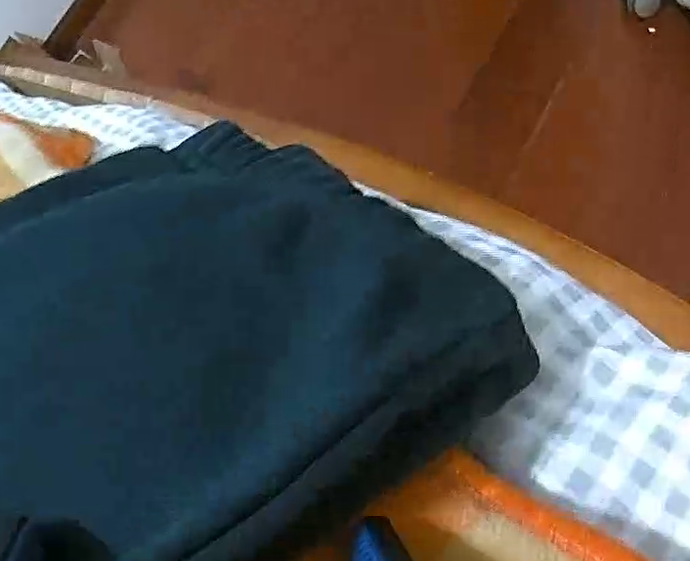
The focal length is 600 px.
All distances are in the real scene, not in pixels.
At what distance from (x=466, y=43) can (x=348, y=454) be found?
846mm

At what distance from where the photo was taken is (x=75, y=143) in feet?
1.134

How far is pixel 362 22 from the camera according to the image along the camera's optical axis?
37.75 inches

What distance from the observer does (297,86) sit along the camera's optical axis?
970 millimetres

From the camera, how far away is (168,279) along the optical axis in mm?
140

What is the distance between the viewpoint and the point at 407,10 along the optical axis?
92.3 centimetres

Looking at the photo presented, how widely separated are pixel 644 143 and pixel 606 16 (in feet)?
0.708

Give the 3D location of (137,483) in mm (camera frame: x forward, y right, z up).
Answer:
(107, -40, -39)

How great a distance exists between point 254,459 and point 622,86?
76.3 cm

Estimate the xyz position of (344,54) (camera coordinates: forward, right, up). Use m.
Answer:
(0.947, 0.015, 0.372)

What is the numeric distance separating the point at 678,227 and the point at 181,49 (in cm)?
101.2

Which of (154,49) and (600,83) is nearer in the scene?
(600,83)

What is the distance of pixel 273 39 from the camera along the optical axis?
1053 millimetres

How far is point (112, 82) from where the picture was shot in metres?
0.493

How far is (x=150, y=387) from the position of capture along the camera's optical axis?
121mm

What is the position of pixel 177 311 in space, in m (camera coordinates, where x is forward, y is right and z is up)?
(0.134, -0.038, -0.007)

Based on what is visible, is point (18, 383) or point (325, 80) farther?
point (325, 80)

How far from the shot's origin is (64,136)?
0.343m

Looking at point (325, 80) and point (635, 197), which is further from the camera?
point (325, 80)

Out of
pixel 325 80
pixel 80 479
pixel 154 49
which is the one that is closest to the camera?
pixel 80 479

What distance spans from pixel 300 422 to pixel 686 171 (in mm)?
682

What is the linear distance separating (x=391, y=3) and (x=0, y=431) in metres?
0.983

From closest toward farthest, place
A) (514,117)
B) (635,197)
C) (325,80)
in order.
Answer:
(635,197), (514,117), (325,80)
